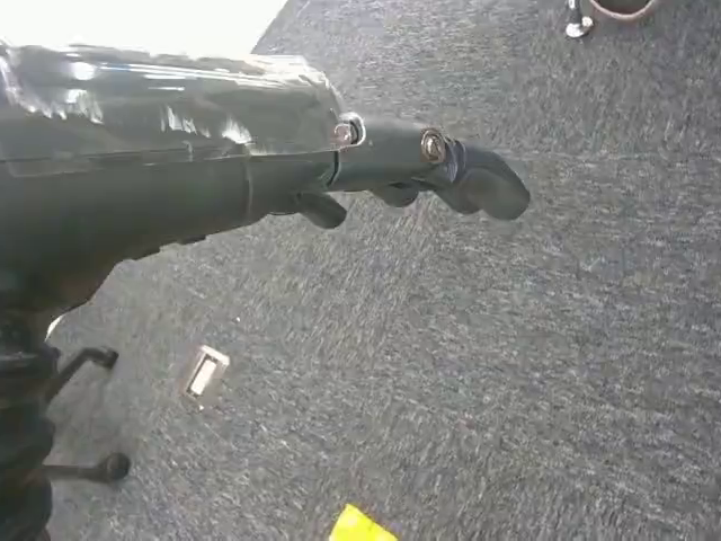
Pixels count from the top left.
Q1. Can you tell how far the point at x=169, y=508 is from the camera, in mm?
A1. 915 millimetres

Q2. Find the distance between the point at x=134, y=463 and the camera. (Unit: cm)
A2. 103.8 centimetres

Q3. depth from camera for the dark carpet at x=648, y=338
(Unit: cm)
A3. 56.5 centimetres

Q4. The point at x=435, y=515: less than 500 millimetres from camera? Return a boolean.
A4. false

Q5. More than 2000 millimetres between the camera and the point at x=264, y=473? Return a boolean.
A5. false

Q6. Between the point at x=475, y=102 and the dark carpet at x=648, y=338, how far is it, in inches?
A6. 23.1 inches

